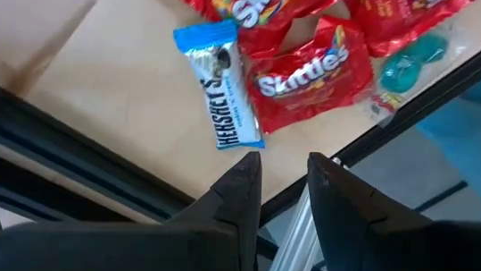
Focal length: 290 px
Query: Is the teal sweet at pixel (410, 64) positioned less than 290 millimetres from the arm's fingertips?
A: No B: Yes
Result: B
Query: By how much should the gripper move forward to bring its tips level with the black frame rail at pixel (55, 165)?
A: 34 millimetres B: 67 millimetres
Result: B
Query: For the next grasp on the black frame rail at pixel (55, 165), shift left or shift right?
A: left B: right
Result: A
